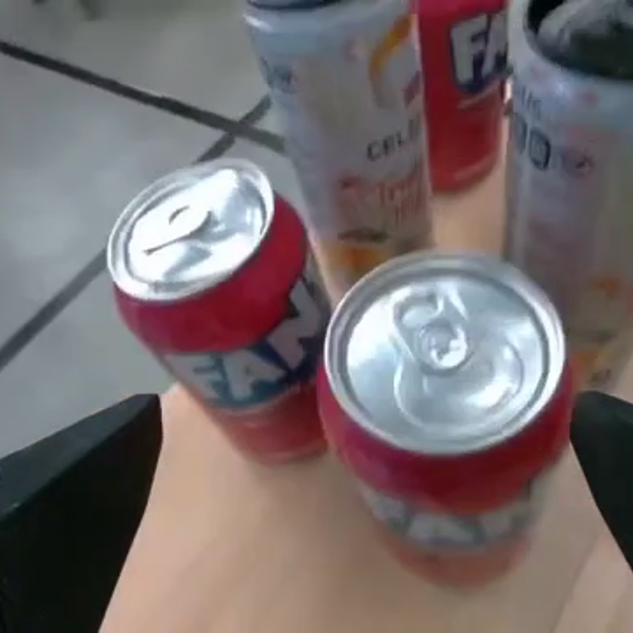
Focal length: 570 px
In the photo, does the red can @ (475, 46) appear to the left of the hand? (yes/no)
No

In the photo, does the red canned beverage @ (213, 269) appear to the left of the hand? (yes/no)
Yes

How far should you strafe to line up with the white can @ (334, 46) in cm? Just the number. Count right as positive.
-0.6

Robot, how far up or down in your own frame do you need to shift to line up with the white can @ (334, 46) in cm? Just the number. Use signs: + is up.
+7.5

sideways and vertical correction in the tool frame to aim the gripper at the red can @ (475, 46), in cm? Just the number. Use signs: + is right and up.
[+5.8, +8.4]

